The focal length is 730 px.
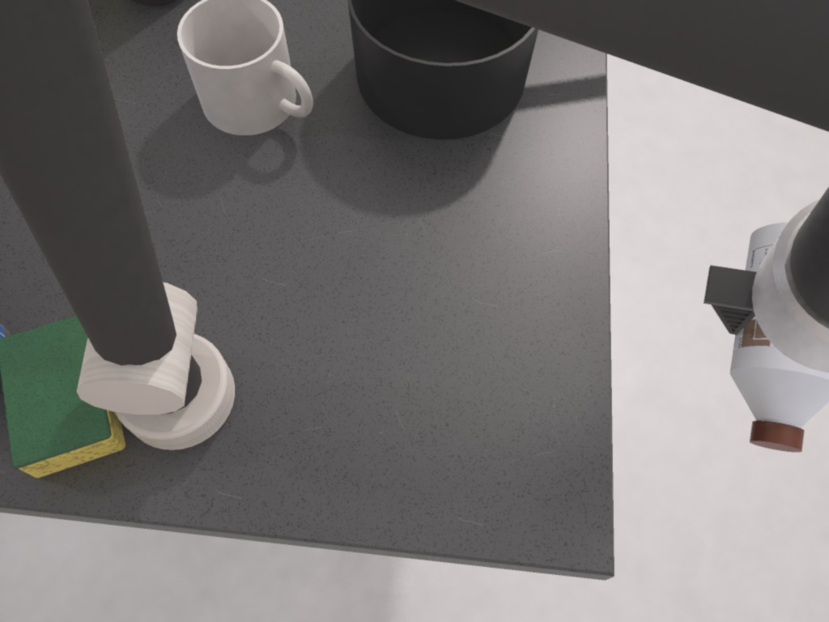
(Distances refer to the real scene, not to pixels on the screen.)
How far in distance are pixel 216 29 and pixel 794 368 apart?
550 mm

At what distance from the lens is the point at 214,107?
65.0cm

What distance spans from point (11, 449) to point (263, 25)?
413 millimetres

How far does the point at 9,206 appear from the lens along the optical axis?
63.9cm

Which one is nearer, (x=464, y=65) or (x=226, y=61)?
(x=464, y=65)

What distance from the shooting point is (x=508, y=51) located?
0.599 meters

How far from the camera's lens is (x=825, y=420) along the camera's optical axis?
1410 mm

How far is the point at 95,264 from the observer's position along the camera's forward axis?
331 millimetres

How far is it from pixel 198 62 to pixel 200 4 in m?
0.068

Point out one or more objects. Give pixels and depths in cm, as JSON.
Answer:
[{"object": "mug", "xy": [245, 86], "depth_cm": 62.2}]

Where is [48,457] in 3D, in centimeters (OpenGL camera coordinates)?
(-25.5, -10.3, -51.0)

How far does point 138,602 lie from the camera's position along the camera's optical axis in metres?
1.252

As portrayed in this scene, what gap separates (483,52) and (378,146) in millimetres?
153

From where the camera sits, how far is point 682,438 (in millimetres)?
1391

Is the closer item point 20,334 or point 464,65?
point 20,334

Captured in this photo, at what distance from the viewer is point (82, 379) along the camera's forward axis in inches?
17.59

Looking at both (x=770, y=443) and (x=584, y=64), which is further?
(x=584, y=64)

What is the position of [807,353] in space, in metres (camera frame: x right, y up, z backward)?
(0.195, -0.021, -0.362)
